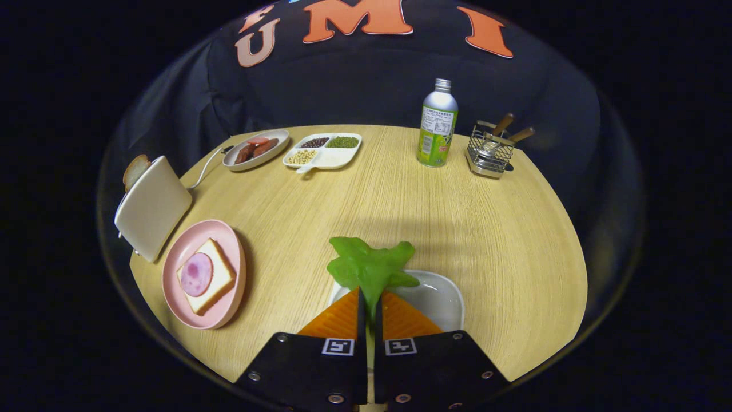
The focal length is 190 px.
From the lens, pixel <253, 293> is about 183 millimetres away.
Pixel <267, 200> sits 301 millimetres from the camera.
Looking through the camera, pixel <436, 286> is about 181 millimetres away.
